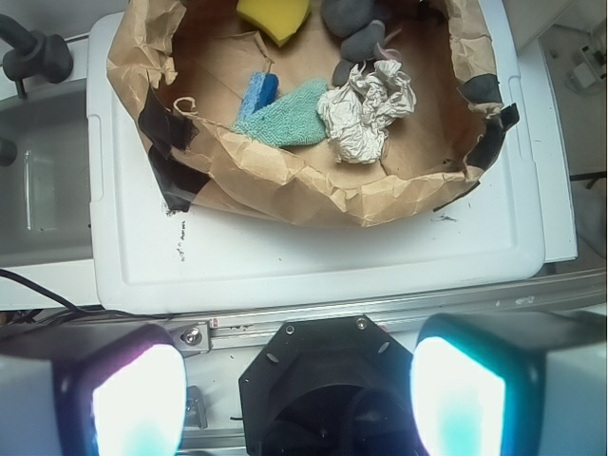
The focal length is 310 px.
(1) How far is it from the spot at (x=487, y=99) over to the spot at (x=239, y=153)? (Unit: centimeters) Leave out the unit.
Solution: 15.8
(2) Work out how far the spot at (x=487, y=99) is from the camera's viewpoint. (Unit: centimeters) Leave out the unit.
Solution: 18.7
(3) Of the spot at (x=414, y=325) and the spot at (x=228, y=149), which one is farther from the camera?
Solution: spot at (x=414, y=325)
